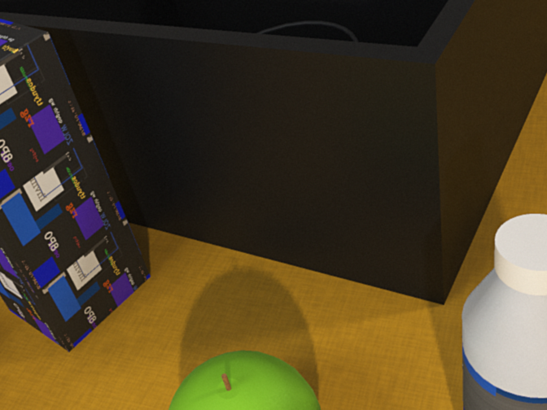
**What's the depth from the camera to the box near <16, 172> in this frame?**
about 15.5 inches

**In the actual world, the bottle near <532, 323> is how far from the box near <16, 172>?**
about 10.8 inches

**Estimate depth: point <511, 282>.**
about 10.7 inches

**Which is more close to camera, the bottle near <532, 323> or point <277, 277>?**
the bottle near <532, 323>

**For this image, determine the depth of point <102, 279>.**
about 18.5 inches

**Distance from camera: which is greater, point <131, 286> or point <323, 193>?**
point <131, 286>

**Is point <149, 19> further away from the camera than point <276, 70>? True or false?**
true

